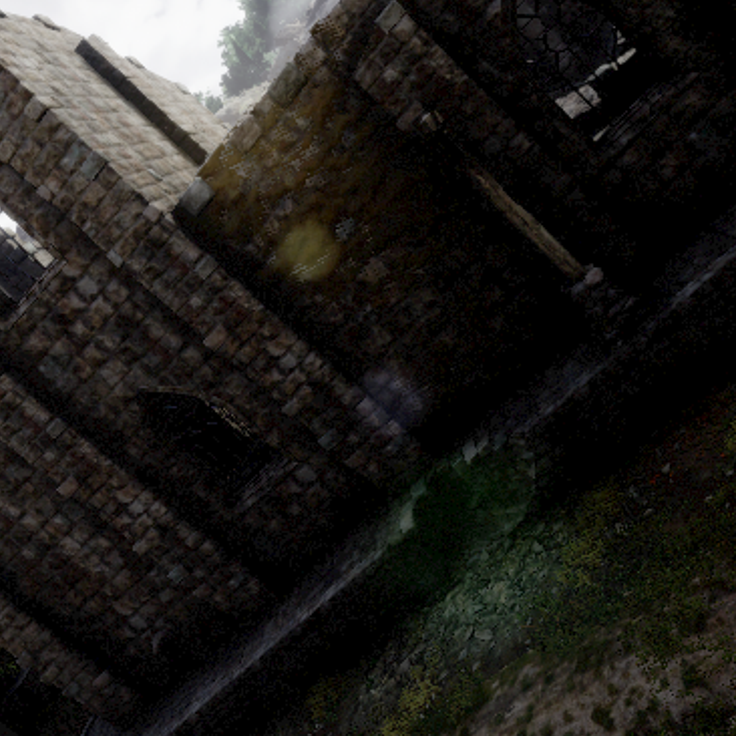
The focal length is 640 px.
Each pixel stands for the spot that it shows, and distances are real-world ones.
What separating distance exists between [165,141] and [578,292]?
10610mm

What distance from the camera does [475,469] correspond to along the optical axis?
12.1m

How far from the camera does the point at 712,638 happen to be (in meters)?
7.27

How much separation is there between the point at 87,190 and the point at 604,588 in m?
10.4

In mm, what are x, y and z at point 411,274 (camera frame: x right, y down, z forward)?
(759, -1759, 11746)

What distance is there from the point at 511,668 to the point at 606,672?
1.58m

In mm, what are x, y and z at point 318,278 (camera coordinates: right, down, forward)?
(-952, -1708, 11861)

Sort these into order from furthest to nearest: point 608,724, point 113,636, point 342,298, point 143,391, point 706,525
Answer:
point 113,636 → point 143,391 → point 342,298 → point 706,525 → point 608,724

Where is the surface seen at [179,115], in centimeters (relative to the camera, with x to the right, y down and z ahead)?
(-497, -665, 1618)

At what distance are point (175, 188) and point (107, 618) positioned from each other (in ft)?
32.7

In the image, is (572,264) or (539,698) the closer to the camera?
(539,698)

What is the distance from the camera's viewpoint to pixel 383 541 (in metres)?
12.2

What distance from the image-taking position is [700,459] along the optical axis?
925cm

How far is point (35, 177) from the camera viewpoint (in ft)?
36.5

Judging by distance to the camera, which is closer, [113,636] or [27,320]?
[27,320]

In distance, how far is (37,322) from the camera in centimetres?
1246

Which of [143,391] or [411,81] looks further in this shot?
[143,391]

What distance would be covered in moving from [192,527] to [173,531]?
1.38 ft

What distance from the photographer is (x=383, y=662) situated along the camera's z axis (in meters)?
11.6

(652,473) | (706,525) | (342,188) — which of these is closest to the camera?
(706,525)

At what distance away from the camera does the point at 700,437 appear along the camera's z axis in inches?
376

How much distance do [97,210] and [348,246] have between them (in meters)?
4.61

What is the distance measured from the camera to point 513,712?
28.2 feet
